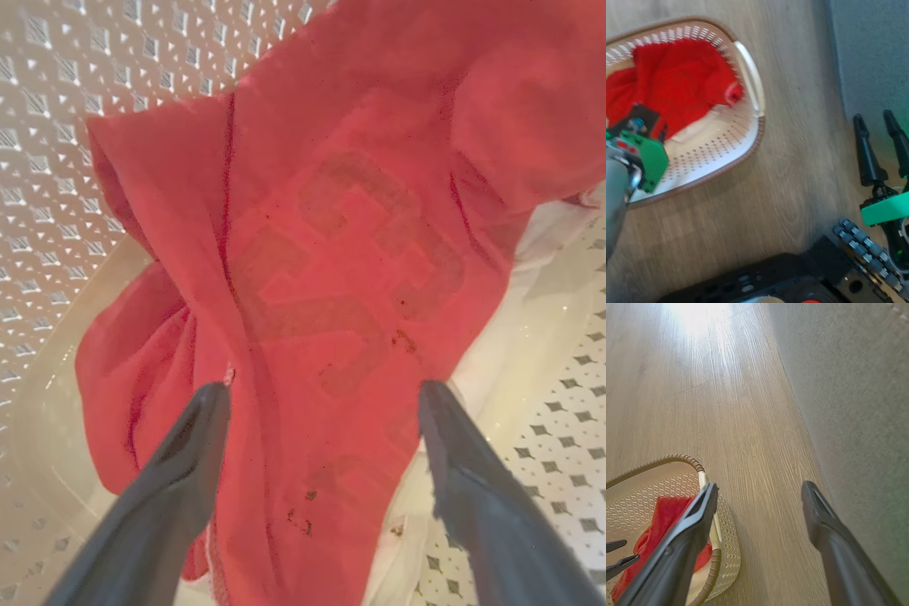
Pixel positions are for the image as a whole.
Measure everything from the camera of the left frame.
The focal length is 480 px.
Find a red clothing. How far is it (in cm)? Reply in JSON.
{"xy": [341, 254], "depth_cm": 17.8}
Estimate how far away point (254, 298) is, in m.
0.175
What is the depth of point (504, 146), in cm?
14.4
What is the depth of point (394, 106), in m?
0.172
